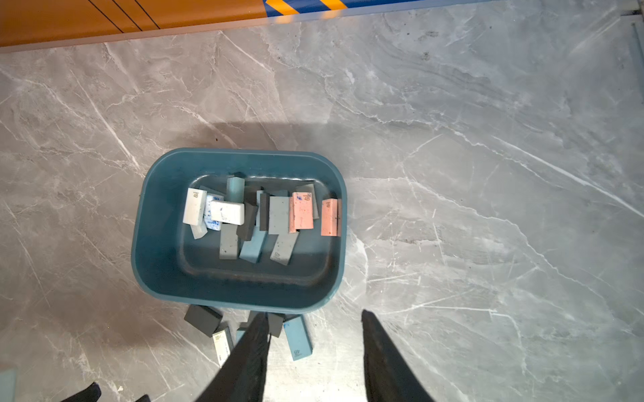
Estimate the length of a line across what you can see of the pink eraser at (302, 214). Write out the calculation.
Actual span ~ 4.3 cm
Opposite edges: (301, 192), (303, 228)
Span in pixels = sqrt((303 - 301)**2 + (228 - 192)**2) = 36 px
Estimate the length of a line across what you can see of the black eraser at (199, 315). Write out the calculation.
Actual span ~ 4.6 cm
Opposite edges: (188, 308), (217, 327)
Span in pixels = sqrt((217 - 188)**2 + (327 - 308)**2) = 35 px
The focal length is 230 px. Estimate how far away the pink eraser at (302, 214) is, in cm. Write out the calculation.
Distance from the camera = focal length * actual span / span in pixels = 230 * 4.3 / 36 = 27.5 cm
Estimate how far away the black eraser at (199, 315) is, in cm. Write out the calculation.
Distance from the camera = focal length * actual span / span in pixels = 230 * 4.6 / 35 = 30.2 cm
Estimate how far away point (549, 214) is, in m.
0.286
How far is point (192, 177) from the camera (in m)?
0.324
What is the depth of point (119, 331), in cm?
31.4
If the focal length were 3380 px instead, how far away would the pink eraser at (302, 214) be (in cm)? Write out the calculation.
Distance from the camera = focal length * actual span / span in pixels = 3380 * 4.3 / 36 = 403.7 cm
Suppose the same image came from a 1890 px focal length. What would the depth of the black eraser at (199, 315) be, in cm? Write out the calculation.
Distance from the camera = focal length * actual span / span in pixels = 1890 * 4.6 / 35 = 248.4 cm
